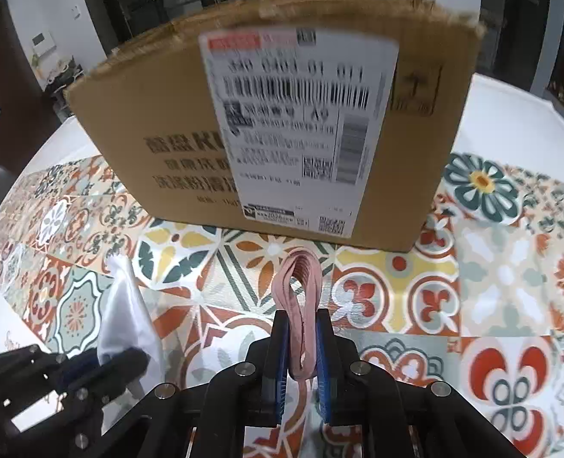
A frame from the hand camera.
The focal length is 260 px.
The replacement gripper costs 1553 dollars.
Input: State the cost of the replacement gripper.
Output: The replacement gripper costs 1553 dollars.
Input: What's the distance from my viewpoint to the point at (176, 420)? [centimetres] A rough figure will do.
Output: 5 centimeters
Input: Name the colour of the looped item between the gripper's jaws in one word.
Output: Pink
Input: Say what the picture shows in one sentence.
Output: A black gripper holds a pink loop of soft material in front of a labelled cardboard box on a colourful patterned surface, with another black gripper holding something white at the left.
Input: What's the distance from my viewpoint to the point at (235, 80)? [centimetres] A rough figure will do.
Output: 9 centimeters
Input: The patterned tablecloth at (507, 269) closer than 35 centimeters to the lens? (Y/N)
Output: Y
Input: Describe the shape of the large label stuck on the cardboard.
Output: The label is rectangular.
